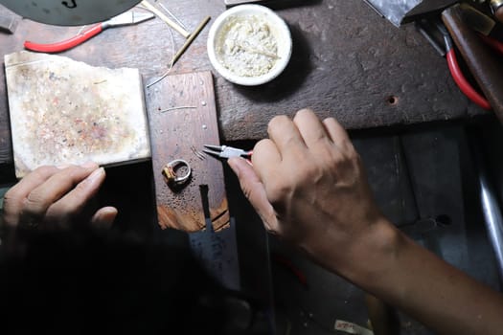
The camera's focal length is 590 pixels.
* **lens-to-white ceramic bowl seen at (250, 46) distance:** 61.5 centimetres
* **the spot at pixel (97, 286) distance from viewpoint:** 41.3 centimetres
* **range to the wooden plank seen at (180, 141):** 61.2 centimetres
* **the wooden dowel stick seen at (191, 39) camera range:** 64.0 centimetres
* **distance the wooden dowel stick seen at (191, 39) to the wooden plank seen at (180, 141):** 11.5 centimetres
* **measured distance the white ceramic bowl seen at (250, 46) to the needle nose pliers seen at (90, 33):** 17.6 centimetres
